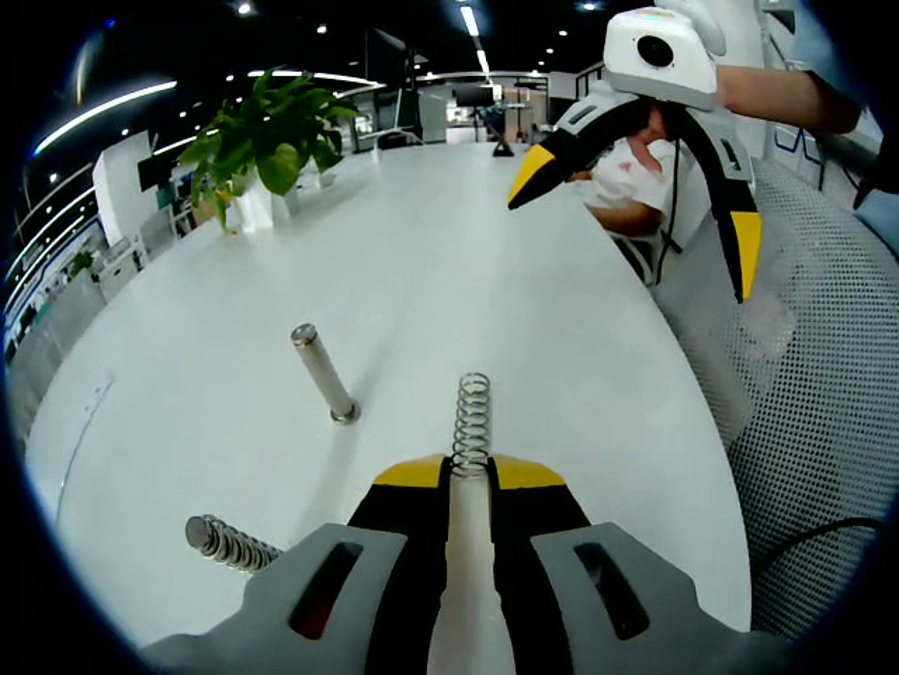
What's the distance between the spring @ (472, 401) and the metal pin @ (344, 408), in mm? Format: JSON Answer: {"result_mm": 66}
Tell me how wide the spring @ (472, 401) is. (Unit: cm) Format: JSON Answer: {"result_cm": 1.6}
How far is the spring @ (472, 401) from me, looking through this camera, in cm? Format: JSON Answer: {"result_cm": 15.1}
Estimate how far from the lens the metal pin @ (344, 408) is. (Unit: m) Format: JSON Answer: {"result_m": 0.140}
